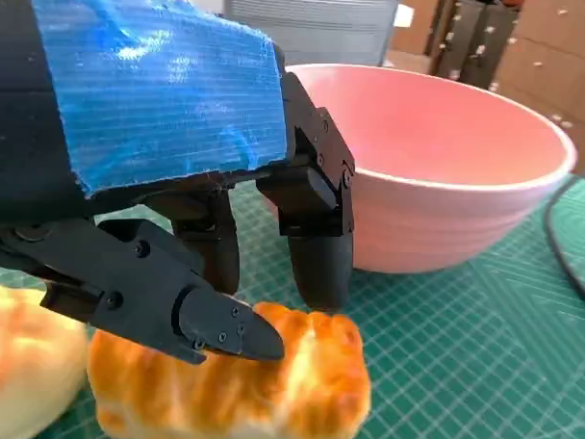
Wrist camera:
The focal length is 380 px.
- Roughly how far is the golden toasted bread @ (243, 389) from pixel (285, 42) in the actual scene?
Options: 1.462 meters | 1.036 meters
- 1.036 meters
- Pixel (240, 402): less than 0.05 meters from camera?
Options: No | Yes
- No
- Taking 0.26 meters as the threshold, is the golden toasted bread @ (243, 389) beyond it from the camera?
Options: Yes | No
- No
